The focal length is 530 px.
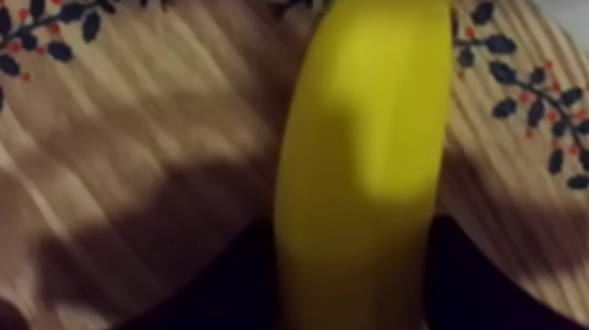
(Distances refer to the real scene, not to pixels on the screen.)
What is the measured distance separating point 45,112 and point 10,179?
2.3 cm

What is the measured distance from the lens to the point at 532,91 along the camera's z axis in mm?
132

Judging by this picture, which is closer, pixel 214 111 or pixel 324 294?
pixel 324 294

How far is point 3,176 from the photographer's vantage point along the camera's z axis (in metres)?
0.13

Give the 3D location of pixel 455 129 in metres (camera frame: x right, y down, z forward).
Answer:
(0.042, -0.009, 0.134)

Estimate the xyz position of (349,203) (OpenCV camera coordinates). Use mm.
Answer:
(11, 8, 105)

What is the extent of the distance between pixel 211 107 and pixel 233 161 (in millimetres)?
15

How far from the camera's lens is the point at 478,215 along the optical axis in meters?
0.14

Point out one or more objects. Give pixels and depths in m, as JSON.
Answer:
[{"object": "yellow banana", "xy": [362, 114], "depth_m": 0.102}, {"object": "round wooden board", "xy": [107, 154], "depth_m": 0.135}]

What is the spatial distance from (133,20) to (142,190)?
1.74 inches

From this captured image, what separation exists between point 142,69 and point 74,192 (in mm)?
39

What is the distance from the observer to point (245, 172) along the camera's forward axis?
13.8 centimetres

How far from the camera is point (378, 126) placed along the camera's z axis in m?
0.10

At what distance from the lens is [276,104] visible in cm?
13.4

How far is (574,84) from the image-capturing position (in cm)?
13.2

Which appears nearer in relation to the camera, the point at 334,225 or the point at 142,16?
the point at 334,225

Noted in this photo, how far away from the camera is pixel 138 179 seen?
0.450ft
